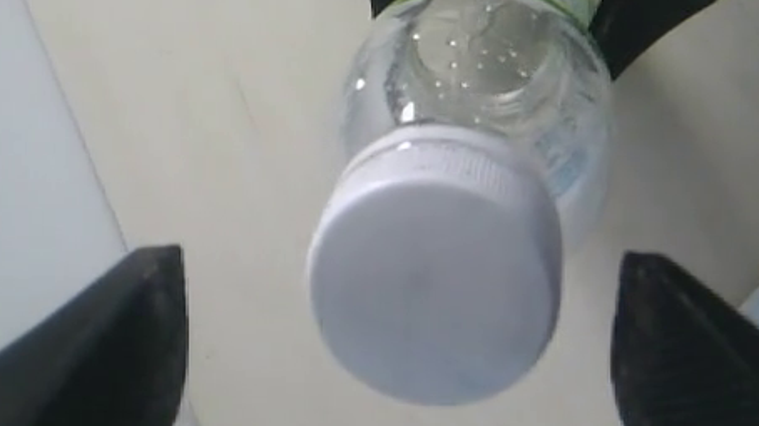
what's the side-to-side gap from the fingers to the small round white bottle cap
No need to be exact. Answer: 3 millimeters right
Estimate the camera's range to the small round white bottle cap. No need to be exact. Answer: 115 millimeters
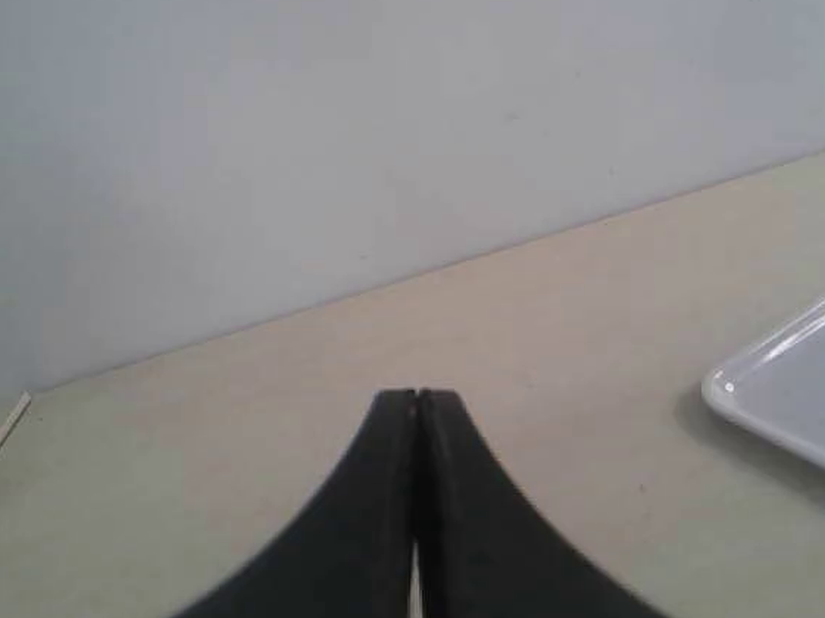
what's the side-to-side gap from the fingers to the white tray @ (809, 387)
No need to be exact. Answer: 225 millimeters right
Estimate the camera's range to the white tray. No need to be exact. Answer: 422 millimeters
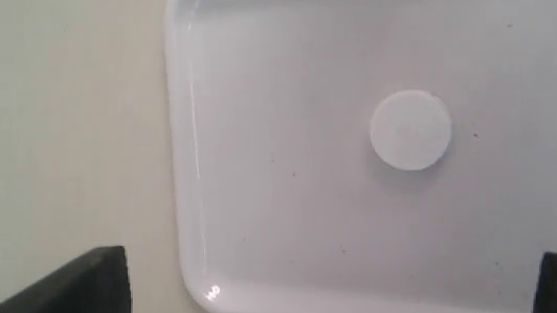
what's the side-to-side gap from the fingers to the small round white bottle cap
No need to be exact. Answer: 38 millimeters right
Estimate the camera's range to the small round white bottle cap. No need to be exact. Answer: 259 millimeters
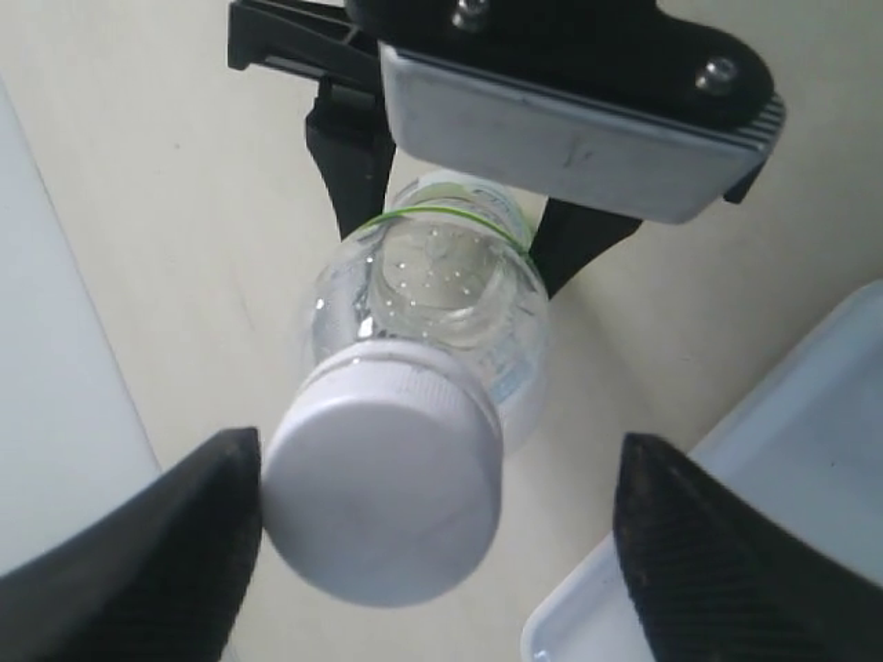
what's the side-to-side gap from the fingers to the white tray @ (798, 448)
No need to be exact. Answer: 140 millimeters right
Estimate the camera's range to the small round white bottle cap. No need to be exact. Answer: 103 millimeters
